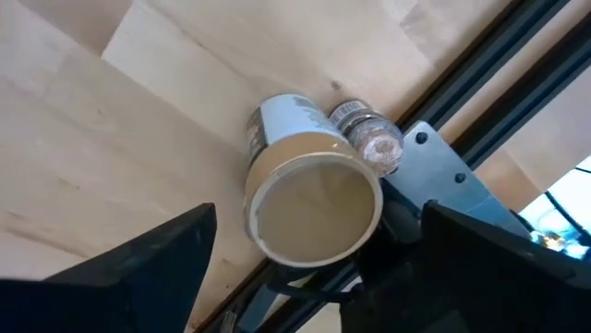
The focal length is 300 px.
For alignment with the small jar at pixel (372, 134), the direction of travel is right.
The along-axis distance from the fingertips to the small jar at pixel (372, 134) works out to 2.8 inches.
